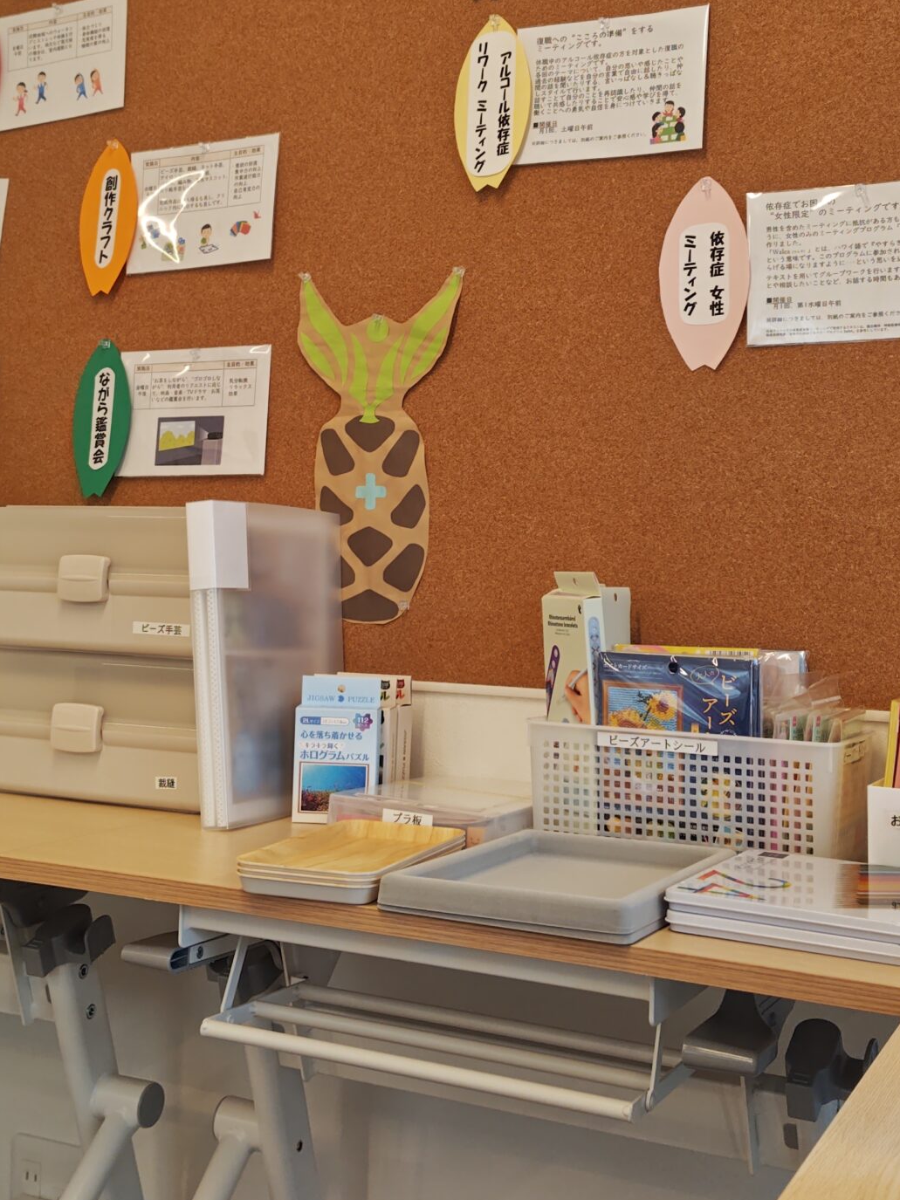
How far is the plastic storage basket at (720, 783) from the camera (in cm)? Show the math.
Edge pixels: (531, 783), (867, 798)
Real size: about 30.4 cm
Size in pixels = sqrt((867 - 531)^2 + (798 - 783)^2) = 336 px
Focal length: about 1480 px
Depth = focal length * real size / size in pixels = 1480 * 30.4 / 336 = 133.9 cm
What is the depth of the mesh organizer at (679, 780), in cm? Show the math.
Edge pixels: (530, 782), (865, 796)
Real size: about 30.2 cm
Size in pixels = sqrt((865 - 530)^2 + (796 - 782)^2) = 335 px
Depth = focal length * real size / size in pixels = 1480 * 30.2 / 335 = 133.4 cm
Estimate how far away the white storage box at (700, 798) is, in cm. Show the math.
Edge pixels: (530, 783), (865, 796)
Real size: about 30.3 cm
Size in pixels = sqrt((865 - 530)^2 + (796 - 783)^2) = 335 px
Depth = focal length * real size / size in pixels = 1480 * 30.3 / 335 = 133.9 cm
